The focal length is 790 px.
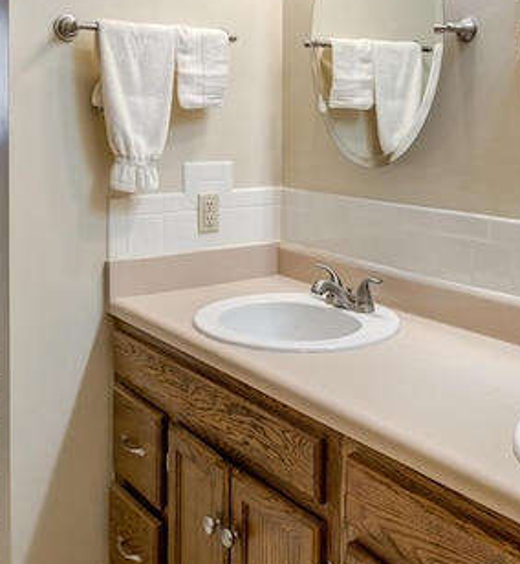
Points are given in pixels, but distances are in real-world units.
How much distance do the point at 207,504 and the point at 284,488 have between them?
0.28 meters

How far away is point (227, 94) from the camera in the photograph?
2154 millimetres

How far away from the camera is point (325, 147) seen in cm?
213

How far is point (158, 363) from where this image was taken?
1.83m

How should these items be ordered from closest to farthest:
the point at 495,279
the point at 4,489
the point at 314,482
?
the point at 314,482
the point at 495,279
the point at 4,489

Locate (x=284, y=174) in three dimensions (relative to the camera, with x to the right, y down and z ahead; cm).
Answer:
(7, -31, 228)

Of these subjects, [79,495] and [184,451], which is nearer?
[184,451]

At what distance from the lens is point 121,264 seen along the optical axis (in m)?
2.01

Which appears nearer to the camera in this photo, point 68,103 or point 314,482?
point 314,482

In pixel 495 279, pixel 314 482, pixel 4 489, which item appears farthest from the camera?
pixel 4 489

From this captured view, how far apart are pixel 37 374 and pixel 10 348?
9 cm

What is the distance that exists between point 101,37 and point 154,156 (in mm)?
308

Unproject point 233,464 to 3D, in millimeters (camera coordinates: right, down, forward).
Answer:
(-52, 355, 1591)

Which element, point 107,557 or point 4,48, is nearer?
point 4,48

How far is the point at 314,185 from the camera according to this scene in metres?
2.18

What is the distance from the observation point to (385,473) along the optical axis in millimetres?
1214

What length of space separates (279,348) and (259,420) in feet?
0.47

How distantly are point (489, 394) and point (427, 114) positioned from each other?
725 millimetres

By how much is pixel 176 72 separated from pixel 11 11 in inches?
16.3

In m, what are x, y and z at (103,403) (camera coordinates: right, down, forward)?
(-0.40, 0.31, 2.08)

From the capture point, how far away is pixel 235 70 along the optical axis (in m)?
2.16

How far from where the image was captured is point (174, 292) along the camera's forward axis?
2.08m

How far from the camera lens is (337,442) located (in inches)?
51.6
